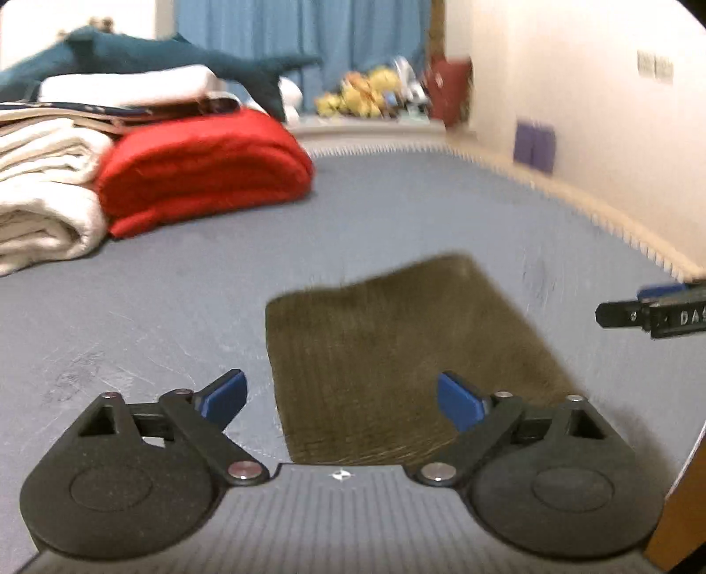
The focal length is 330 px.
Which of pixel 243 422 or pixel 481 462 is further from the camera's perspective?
pixel 243 422

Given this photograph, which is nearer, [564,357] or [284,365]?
[284,365]

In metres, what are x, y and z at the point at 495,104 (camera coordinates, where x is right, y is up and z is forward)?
(0.759, 0.984, 1.350)

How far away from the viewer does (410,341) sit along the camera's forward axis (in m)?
0.343

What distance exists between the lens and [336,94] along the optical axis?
5.053 ft

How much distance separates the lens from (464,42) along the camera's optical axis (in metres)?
1.215

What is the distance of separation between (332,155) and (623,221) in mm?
1164

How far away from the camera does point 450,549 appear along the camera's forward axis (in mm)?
39

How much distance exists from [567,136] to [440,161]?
64.4 cm

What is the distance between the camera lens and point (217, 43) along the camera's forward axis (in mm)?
1349

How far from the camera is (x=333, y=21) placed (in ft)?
4.762

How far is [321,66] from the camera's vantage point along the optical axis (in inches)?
62.87

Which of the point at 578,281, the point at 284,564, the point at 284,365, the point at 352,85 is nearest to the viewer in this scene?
the point at 284,564

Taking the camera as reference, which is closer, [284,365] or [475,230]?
[284,365]

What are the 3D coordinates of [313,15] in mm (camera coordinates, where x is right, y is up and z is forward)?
(-200, 1648, 1390)

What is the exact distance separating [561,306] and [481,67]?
1399 millimetres

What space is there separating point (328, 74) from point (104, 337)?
6.097ft

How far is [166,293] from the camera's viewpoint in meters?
0.526

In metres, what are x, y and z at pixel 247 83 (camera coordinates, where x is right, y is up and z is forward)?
(-0.297, 0.632, 0.789)

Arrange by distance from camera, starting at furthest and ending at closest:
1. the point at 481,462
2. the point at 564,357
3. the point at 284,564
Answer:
the point at 564,357
the point at 481,462
the point at 284,564

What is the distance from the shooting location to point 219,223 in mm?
772

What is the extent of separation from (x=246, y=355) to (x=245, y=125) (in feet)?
2.048

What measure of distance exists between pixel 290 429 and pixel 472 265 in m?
0.315
